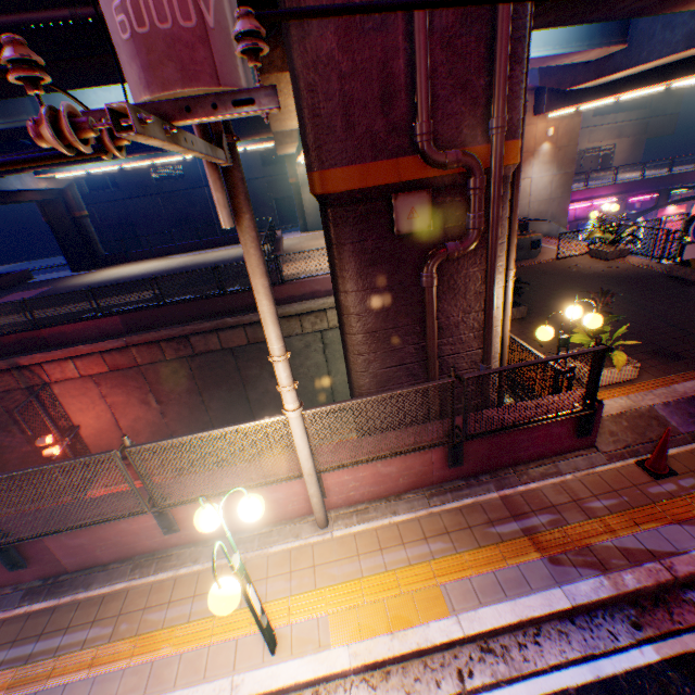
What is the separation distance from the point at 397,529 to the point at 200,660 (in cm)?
301

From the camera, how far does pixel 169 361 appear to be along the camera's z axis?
15.4 metres

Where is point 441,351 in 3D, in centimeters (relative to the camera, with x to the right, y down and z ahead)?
(180, 7, 665)

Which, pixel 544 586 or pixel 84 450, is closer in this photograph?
pixel 544 586

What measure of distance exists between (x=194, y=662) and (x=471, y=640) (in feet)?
11.1

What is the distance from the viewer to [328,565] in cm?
507

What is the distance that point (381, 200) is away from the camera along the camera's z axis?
17.4 feet

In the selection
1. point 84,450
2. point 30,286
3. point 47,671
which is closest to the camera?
point 47,671

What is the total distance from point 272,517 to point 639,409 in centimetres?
708

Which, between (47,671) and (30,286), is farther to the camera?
(30,286)

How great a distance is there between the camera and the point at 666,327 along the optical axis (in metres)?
9.28

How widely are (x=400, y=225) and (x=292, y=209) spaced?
45.5 m

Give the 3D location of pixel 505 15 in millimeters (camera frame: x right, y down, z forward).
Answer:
(1959, -4113, 4309)

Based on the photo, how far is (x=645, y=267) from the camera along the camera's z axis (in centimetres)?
1335

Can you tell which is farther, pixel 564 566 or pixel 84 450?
pixel 84 450

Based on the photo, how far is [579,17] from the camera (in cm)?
937

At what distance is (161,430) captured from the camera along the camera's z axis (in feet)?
55.1

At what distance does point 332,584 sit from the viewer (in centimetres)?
482

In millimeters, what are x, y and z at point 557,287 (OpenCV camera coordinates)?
(7776, -2230, 12859)

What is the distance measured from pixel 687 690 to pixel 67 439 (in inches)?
762

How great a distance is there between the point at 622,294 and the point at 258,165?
4066 cm

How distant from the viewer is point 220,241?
3412 cm

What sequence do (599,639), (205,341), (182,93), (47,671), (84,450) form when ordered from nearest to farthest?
1. (182,93)
2. (599,639)
3. (47,671)
4. (205,341)
5. (84,450)
